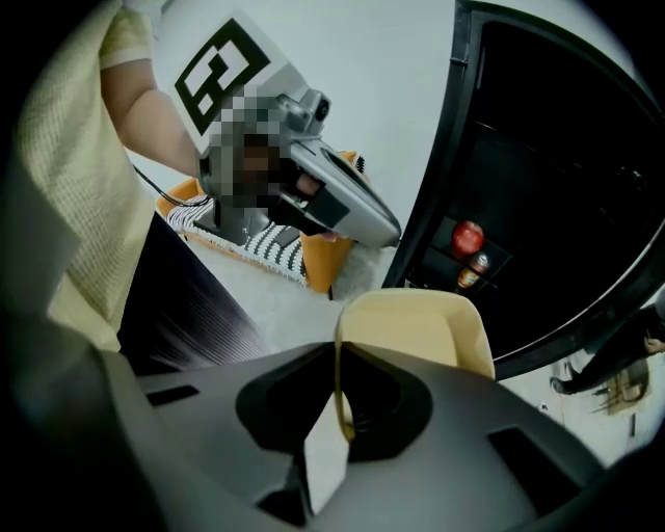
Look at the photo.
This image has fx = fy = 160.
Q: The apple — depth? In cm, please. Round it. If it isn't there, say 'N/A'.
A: 29
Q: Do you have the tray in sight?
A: Yes
